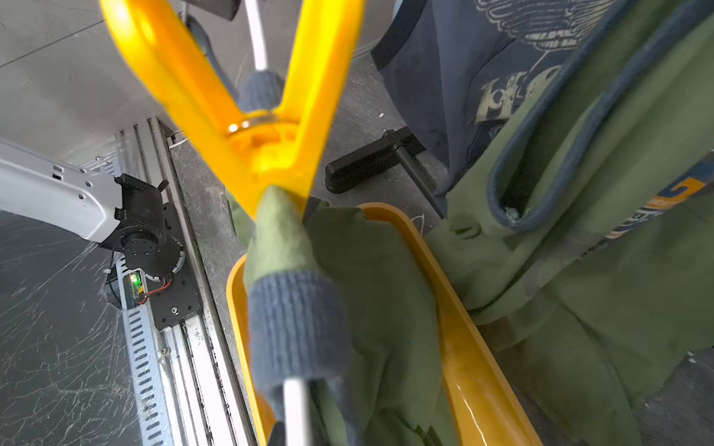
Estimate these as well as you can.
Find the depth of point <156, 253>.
403 mm
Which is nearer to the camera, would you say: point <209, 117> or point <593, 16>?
Point <209, 117>
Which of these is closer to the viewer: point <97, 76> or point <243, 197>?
Point <243, 197>
